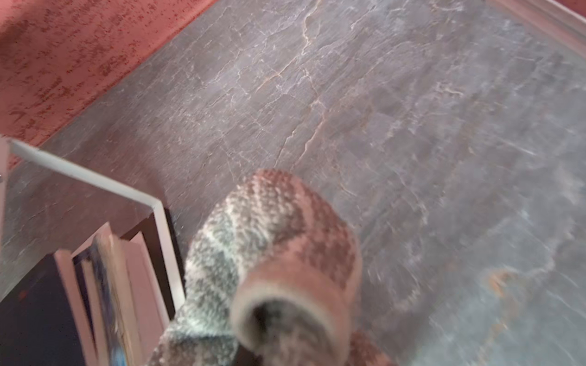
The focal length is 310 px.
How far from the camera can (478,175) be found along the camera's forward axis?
24.5 centimetres

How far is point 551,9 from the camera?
307mm

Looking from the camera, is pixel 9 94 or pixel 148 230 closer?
pixel 148 230

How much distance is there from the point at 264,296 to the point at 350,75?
0.279 metres

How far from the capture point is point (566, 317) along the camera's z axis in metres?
0.207

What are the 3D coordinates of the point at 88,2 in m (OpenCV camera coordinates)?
(-0.283, -0.232, 0.389)

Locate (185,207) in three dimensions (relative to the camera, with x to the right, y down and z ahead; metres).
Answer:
(-0.118, 0.023, 0.337)

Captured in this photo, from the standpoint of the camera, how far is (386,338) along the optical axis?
237 mm

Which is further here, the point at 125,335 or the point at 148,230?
the point at 148,230

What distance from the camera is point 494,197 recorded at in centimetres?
23.8

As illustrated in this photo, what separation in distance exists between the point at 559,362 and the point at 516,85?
17.8cm

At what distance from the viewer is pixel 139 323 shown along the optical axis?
0.838 ft

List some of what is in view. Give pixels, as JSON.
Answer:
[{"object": "grey-and-white striped cloth", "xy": [269, 241]}]

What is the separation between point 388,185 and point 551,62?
0.507 feet

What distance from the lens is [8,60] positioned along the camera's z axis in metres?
0.401

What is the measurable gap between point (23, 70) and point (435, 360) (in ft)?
1.925

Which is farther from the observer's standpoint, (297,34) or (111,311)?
(297,34)

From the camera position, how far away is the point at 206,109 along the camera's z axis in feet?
1.224
